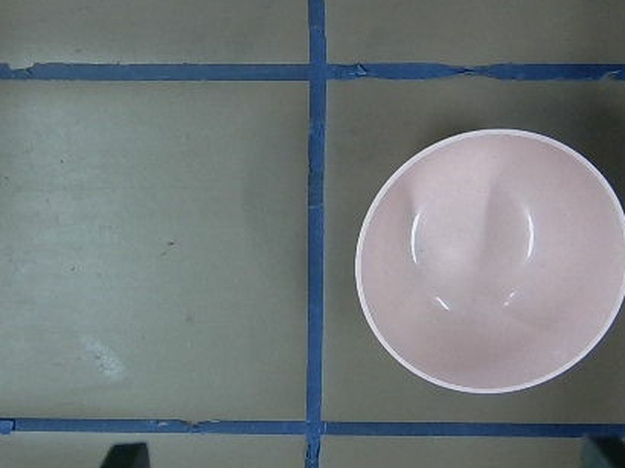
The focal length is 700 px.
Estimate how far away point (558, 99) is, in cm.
43.3
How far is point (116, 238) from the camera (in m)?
0.454
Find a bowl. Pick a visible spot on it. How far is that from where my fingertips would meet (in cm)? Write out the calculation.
Where the fingertips would meet: at (361, 461), depth ≈ 16.0 cm
Bowl: at (493, 250), depth ≈ 45.0 cm
Forward = object depth - fingertip depth = 45.0 - 16.0 = 29.0 cm
Right of the fingertips ≈ 10.3 cm
Down from the fingertips ≈ -2.5 cm
Distance = √(forward² + right² + down²) = √(29.0² + 10.3² + (-2.5)²) = 30.9 cm
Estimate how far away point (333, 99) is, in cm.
43.5
